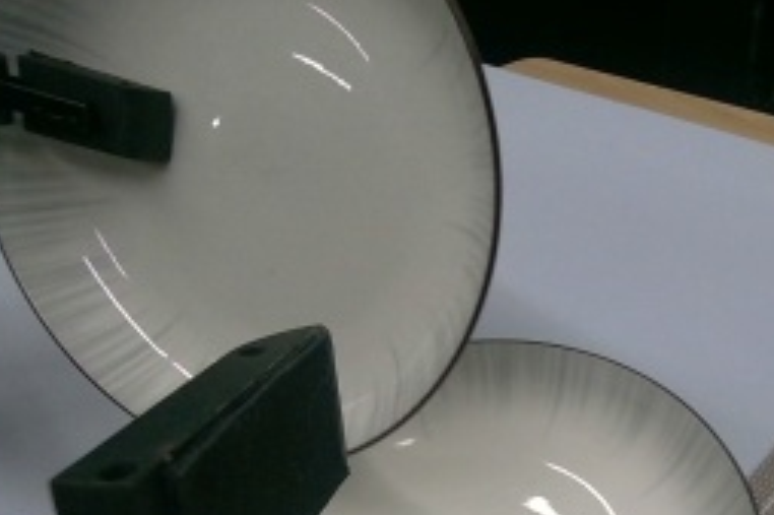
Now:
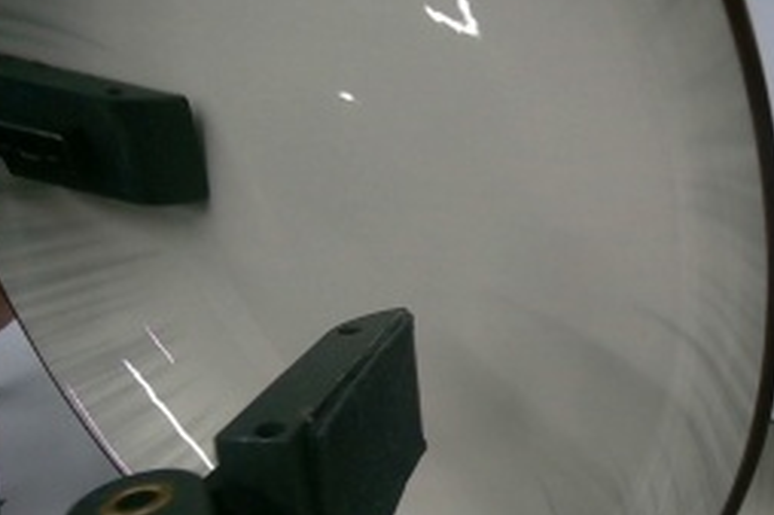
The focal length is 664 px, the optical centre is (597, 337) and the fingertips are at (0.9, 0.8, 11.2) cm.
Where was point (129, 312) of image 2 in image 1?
[81, 241]
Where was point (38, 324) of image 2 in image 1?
[10, 241]
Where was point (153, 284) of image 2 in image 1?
[111, 227]
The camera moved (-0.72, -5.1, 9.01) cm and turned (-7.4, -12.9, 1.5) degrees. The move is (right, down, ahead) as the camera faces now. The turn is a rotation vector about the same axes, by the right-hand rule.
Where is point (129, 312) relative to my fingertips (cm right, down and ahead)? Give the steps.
Same point in image 1: (81, 241)
Lens distortion: small
Corrected for the turn = (81, 241) rotated by (7.4, 12.9, -1.5) degrees = (276, 180)
Shift in x = 276 - 129 = 147 px
Pixels from centre = 276 - 597 = -321 px
Depth = (focal length · move right - pixels from centre · move ahead) / shift = (664 · (-0.72) - (-321) · 9.01) / 147 = (-478.08 - (-2892.21)) / 147 = 2414.13 / 147 = 16.4 cm
Right of the camera = (x - centre x) · depth / focal length = (129 - 597) · 16.4 / 664 = -11.6 cm
Down from the camera = (y - centre y) · depth / focal length = (312 - 337) · 16.4 / 664 = -0.6 cm
From the fingertips = (right, down, depth) - fingertips = (-11.6, -0.6, 16.4) - (0.9, 0.8, 11.2) = (-12.5, -1.4, 5.2) cm
Between the fingers? no
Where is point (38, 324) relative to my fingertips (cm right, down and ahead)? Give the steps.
Same point in image 1: (10, 241)
Lens distortion: small
Corrected for the turn = (10, 241) rotated by (7.4, 12.9, -1.5) degrees = (223, 184)
Shift in x = 223 - 38 = 185 px
Pixels from centre = 223 - 597 = -374 px
Depth = (focal length · move right - pixels from centre · move ahead) / shift = (664 · (-0.72) - (-374) · 9.01) / 185 = (-478.08 - (-3369.74)) / 185 = 2891.66 / 185 = 15.6 cm
Right of the camera ≈ -13.3 cm
Down from the camera ≈ -0.3 cm
From the fingertips = (right, down, depth) - fingertips = (-13.3, -0.3, 15.6) - (0.9, 0.8, 11.2) = (-14.2, -1.1, 4.4) cm
Between the fingers? no
